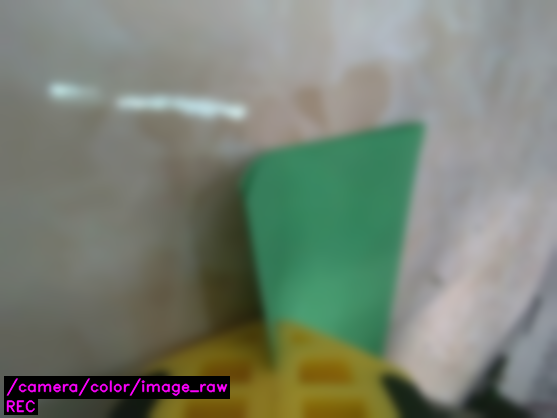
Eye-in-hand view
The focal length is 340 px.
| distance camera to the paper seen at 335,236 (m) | 0.097 |
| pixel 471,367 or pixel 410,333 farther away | pixel 471,367 |
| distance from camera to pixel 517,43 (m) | 0.158 |
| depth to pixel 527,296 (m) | 0.500 |
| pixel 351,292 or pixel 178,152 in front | pixel 178,152 |
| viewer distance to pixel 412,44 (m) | 0.100 |
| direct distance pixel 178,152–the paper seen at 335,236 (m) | 0.053 |
